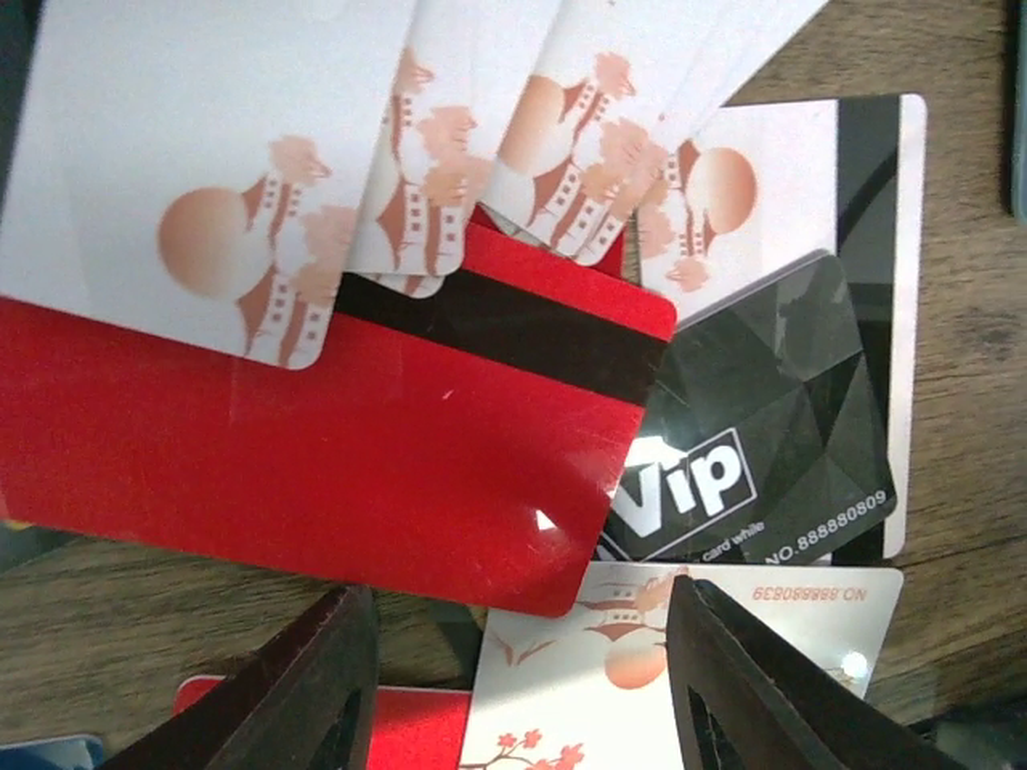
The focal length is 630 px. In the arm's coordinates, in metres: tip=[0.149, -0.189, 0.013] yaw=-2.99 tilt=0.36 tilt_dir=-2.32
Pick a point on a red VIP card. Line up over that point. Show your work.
Red VIP card: pixel (440, 461)
Going straight down, the gripper lands at: (515, 603)
Error right in the image ~ -0.011 m
Error up in the image ~ 0.025 m
Image right, in the arm's axes = (cos(yaw), sin(yaw)) = (cos(-2.99), sin(-2.99)) = (-0.989, -0.151)
Image up, in the arm's axes = (-sin(yaw), cos(yaw)) = (0.151, -0.989)
Move = error right * image right + error up * image up = -0.011 * (-0.989, -0.151) + 0.025 * (0.151, -0.989) = (0.015, -0.023) m
Goal = tip + move = (0.149, -0.189) + (0.015, -0.023) = (0.164, -0.212) m
Length of the move = sqrt(0.015**2 + (-0.023)**2) = 0.027 m
Lined up to begin with (within 0.02 m)? 0.027 >= 0.02, so no
